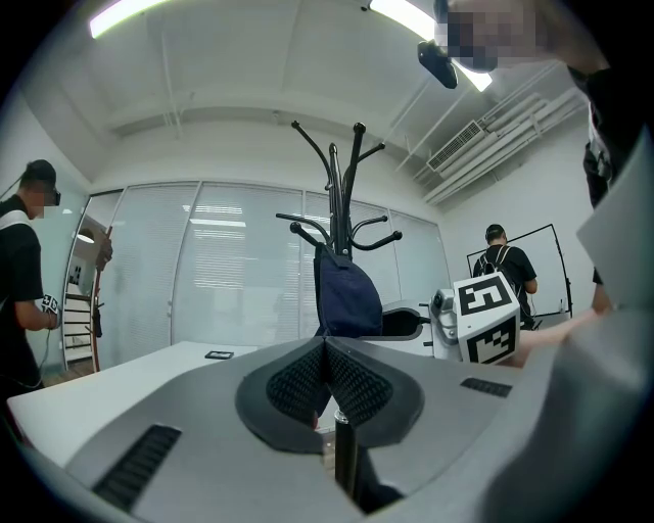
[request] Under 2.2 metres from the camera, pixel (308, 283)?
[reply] yes
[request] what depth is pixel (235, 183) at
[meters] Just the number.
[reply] 1.23
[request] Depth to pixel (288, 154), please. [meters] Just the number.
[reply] 1.49
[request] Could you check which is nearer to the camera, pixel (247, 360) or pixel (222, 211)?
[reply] pixel (247, 360)
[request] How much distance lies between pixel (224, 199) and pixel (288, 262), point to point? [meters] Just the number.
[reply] 0.82
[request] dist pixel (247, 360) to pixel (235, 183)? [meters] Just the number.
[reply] 1.61
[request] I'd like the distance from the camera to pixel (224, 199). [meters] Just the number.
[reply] 1.18
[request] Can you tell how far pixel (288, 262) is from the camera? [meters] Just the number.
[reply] 1.25
